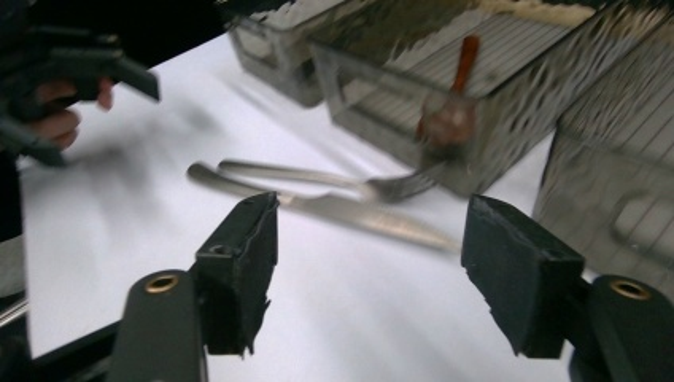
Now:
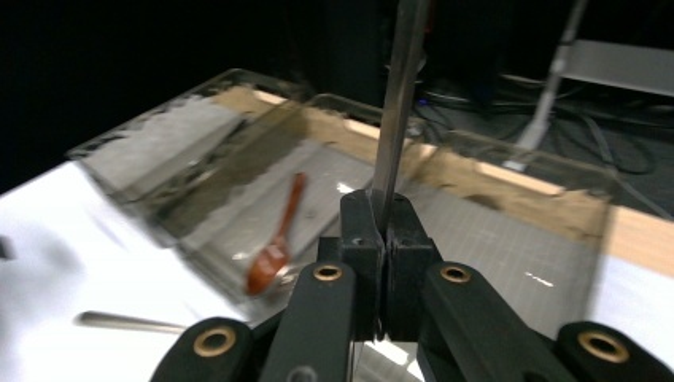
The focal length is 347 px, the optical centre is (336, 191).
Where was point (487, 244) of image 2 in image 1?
out of view
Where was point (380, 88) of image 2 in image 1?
hidden
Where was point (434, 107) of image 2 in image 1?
hidden
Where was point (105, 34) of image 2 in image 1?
out of view
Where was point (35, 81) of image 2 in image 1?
out of view
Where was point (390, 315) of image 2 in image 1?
on the gripper
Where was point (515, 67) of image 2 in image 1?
out of view
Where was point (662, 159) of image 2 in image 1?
out of view
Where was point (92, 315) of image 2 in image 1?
[234, 166]
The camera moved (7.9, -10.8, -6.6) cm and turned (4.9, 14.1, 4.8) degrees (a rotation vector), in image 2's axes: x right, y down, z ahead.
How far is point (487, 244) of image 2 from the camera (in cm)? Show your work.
Match in image 1: out of view, so can't triangulate
Depth by eye ≈ 34.6 cm
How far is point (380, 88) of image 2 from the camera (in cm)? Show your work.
Match in image 1: hidden, so can't triangulate
Depth by eye ≈ 154.3 cm
